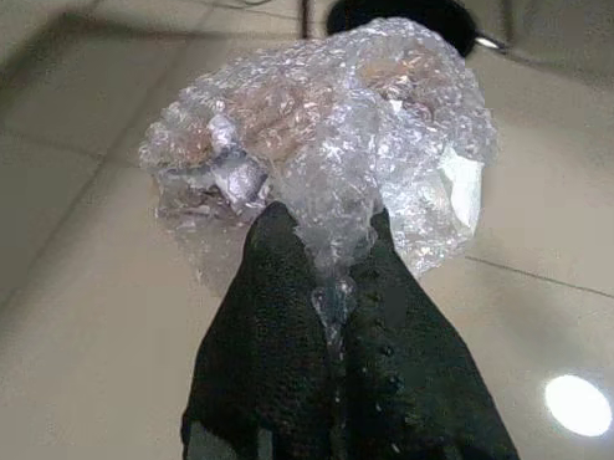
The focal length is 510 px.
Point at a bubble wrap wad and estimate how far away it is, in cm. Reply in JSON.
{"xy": [356, 122], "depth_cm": 10.5}
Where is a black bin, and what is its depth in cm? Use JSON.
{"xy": [358, 1], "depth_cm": 86.2}
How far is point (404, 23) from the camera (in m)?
0.138
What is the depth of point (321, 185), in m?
0.088
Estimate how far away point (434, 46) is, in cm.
13.3
